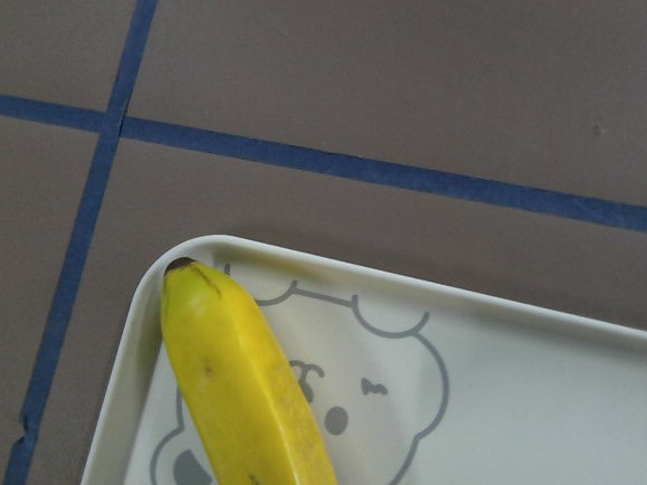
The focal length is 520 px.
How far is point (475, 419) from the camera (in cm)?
19.7
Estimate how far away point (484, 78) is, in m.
0.218
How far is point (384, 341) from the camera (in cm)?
20.5
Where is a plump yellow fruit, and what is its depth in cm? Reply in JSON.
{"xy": [257, 428], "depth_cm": 17.1}
